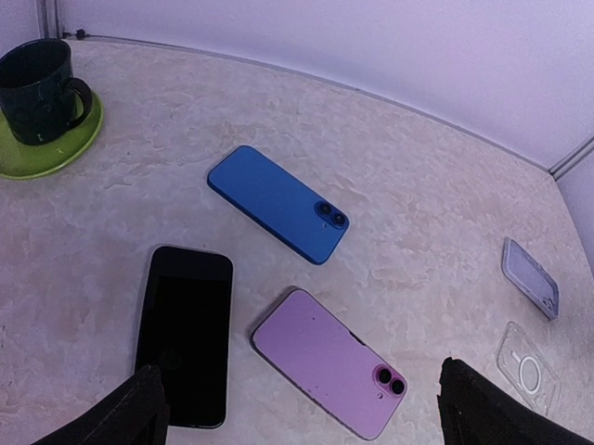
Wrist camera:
<question>whats the distance to the black phone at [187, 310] from the gripper fingers
A. 452 mm B. 285 mm C. 719 mm D. 179 mm</question>
<answer>D</answer>
<question>How much does the wrist need to advance for the fingertips to be even with the green saucer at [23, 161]?
A. 194 mm B. 390 mm</question>
<answer>A</answer>
<question>gripper to the green saucer: go left or go right?
A. left B. right</question>
<answer>A</answer>
